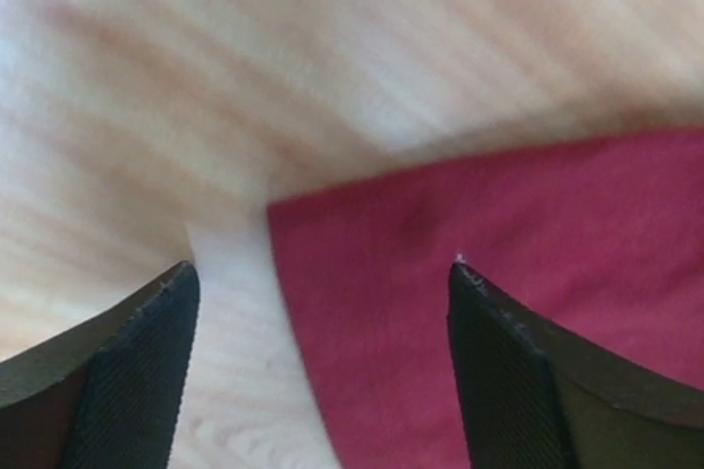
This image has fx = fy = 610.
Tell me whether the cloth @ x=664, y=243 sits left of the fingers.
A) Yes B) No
B
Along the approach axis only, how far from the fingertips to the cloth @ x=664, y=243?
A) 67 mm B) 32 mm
B
